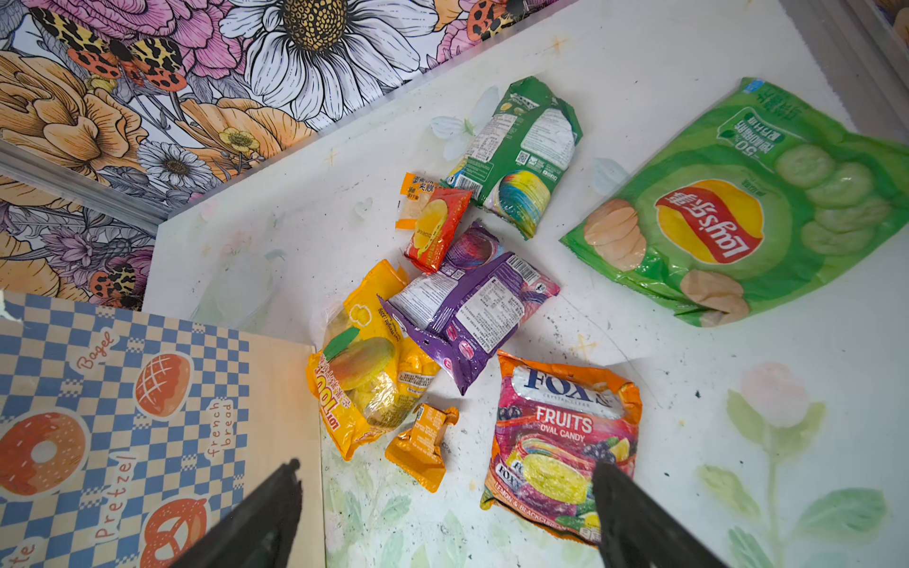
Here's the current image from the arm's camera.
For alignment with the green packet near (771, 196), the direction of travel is right.
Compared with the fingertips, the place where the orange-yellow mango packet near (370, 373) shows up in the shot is higher.
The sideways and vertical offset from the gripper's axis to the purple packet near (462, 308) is 2.0 centimetres to the right and 6.1 centimetres down.
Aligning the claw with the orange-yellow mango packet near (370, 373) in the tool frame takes 7.6 centimetres to the left and 13.0 centimetres down.
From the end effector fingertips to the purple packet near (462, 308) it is 22.6 centimetres.
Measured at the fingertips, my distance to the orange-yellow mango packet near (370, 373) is 25.8 centimetres.
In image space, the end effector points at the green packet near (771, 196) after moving up.
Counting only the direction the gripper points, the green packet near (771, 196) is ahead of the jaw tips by 21.0 centimetres.
